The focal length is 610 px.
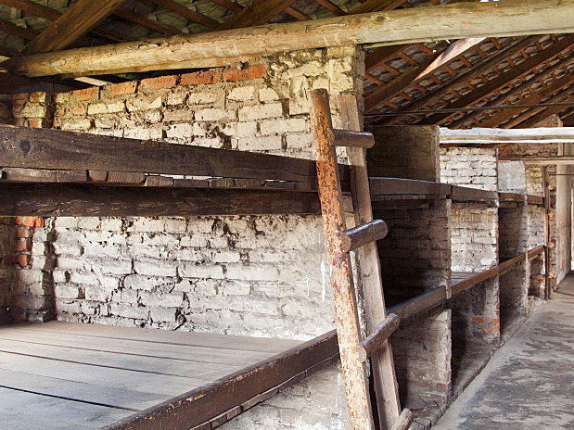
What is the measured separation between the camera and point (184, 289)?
13.5 ft

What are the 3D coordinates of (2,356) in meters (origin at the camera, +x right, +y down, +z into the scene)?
(-1.49, 0.74, 3.35)

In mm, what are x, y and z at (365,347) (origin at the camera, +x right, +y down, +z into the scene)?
(335, 556, 2582)

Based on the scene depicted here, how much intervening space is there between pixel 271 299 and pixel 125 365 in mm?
1049

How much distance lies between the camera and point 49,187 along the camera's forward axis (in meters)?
2.24

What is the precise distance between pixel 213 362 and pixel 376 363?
816 mm

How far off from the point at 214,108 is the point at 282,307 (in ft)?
4.42

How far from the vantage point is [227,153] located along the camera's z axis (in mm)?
2341

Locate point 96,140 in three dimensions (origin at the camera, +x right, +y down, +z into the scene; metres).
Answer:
(-0.55, -0.22, 1.79)

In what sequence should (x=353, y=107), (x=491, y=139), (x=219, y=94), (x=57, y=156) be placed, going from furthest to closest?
(x=491, y=139)
(x=219, y=94)
(x=353, y=107)
(x=57, y=156)

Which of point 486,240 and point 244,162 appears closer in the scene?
point 244,162

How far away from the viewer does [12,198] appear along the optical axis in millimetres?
2055

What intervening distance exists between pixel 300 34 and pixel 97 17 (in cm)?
120

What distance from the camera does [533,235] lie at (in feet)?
35.6

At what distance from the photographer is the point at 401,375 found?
5.75 m

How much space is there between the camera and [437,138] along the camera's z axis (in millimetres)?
5040

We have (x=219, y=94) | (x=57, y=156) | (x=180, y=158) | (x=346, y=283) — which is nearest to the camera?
(x=57, y=156)

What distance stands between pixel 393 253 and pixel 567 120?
38.3 ft

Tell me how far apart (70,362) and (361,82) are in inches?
89.5

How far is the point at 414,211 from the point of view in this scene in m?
5.54

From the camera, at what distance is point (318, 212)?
3212mm

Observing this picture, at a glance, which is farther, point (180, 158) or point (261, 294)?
point (261, 294)

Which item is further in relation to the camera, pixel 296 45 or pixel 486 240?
pixel 486 240
